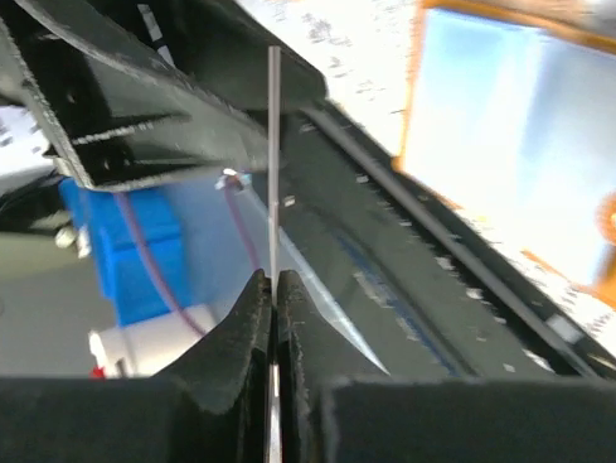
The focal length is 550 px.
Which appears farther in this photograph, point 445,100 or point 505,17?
point 445,100

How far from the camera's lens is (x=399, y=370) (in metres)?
0.394

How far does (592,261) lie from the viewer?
8.96 inches

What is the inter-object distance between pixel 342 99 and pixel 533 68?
0.548 feet

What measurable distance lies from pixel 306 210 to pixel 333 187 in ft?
0.159

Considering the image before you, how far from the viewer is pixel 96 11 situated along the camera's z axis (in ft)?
0.600

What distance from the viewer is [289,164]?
0.471 metres

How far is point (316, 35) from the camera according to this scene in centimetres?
38.9

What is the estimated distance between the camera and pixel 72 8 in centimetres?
17.6

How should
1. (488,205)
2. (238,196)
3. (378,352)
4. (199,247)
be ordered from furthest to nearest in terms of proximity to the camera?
1. (199,247)
2. (238,196)
3. (378,352)
4. (488,205)

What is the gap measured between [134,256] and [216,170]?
62.5 cm

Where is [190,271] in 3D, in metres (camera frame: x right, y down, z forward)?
(-0.179, 0.061, 0.822)

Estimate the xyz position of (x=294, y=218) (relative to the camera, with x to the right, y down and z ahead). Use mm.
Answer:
(-13, -11, 481)

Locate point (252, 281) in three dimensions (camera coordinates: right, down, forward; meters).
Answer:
(-0.014, 0.012, 0.134)

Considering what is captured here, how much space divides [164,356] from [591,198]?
625mm

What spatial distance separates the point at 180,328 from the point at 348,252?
0.426 m

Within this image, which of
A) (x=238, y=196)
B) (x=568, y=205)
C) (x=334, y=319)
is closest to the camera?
(x=568, y=205)

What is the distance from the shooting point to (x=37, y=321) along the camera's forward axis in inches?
86.61

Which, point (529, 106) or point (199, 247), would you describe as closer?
point (529, 106)

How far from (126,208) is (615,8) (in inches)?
28.65

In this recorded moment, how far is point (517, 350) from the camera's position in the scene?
11.75 inches

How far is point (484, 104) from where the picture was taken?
10.54 inches

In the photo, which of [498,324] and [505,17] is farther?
[498,324]
